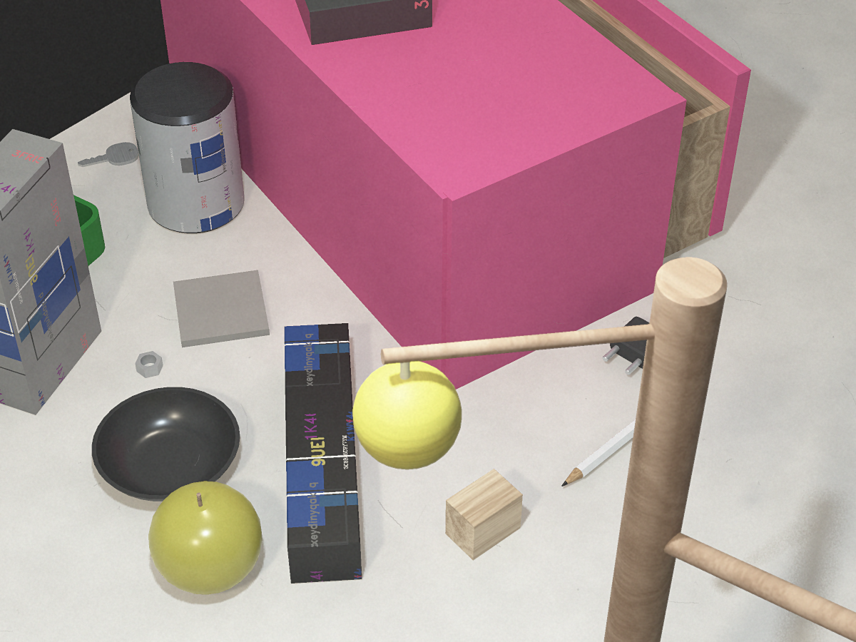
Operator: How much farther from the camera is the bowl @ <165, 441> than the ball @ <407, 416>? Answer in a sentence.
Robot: I'd say 0.480 m.
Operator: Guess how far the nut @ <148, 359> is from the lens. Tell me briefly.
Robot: 1.086 m or so.
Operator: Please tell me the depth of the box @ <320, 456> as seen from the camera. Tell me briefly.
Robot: 0.981 m or so.
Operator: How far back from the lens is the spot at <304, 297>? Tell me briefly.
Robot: Somewhere near 1.134 m.
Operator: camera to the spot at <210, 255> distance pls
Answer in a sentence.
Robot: It's 1.166 m away.
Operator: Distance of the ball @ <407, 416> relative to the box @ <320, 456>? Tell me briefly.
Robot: roughly 0.436 m
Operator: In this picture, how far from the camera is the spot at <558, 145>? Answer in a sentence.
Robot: It's about 0.986 m away.
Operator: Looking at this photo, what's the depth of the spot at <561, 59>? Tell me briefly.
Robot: Roughly 1.051 m from the viewpoint.
